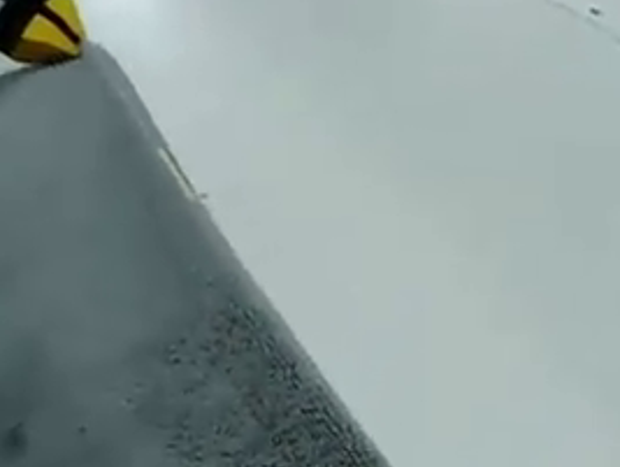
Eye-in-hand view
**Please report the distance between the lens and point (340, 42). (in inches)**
The depth is 10.6 in.

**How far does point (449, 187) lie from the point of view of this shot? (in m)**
Around 0.191 m.

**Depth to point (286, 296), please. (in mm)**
Looks like 163 mm.

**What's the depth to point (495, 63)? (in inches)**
About 10.0 in.

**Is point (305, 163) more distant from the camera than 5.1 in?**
Yep

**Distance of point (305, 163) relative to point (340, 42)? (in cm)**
I'd say 10.5 cm.

